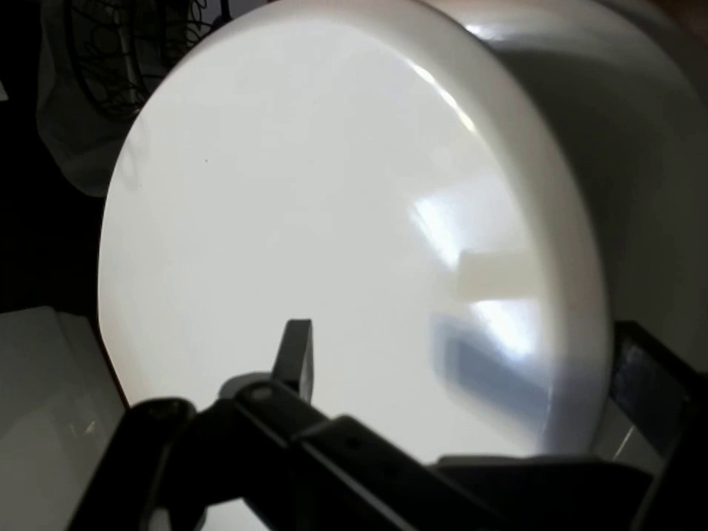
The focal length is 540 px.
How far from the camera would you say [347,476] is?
0.084 metres

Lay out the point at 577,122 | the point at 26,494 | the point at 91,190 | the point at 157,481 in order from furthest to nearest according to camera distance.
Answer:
the point at 91,190 > the point at 26,494 > the point at 577,122 > the point at 157,481

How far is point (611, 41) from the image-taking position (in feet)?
0.681

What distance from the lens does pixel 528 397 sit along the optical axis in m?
0.153

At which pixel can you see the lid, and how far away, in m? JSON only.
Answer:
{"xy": [325, 222], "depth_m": 0.189}

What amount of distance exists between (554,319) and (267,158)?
0.116 m

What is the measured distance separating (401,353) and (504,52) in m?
0.129

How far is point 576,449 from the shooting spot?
0.152 meters

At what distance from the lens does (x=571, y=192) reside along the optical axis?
0.472ft

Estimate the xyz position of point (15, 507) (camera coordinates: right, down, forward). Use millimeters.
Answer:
(-313, 225, 504)

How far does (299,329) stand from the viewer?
0.146m

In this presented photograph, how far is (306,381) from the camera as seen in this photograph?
13.3 centimetres

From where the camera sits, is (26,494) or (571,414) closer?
(571,414)

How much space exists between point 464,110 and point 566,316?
0.062 m

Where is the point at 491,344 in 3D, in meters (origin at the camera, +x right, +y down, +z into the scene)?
(0.040, 0.023, 0.158)

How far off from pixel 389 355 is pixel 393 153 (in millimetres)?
68

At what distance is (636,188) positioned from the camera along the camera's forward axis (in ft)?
0.662

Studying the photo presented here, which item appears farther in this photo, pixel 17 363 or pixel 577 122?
pixel 17 363
